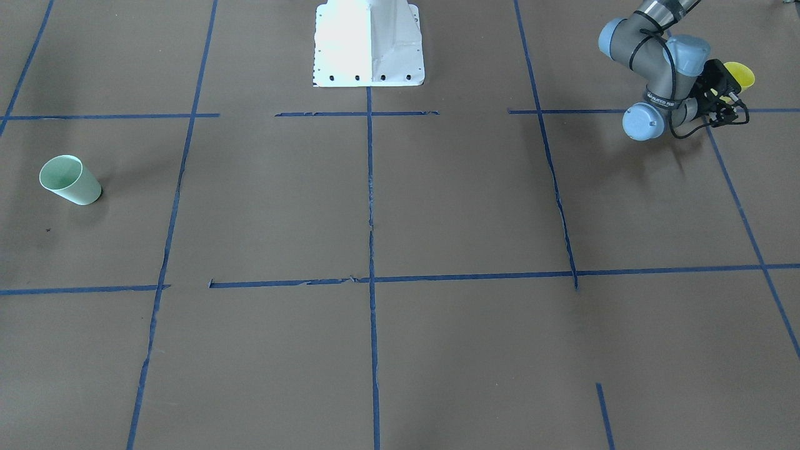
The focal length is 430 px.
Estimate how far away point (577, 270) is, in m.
0.865
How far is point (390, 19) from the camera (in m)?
0.972
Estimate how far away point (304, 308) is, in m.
0.809
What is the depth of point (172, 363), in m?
0.757
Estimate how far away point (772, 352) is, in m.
0.811
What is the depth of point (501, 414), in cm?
74.9
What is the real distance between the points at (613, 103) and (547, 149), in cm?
22.7
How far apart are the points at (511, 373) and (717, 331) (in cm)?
40.8
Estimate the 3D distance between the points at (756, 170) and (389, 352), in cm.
92.6
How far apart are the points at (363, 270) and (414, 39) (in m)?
0.600
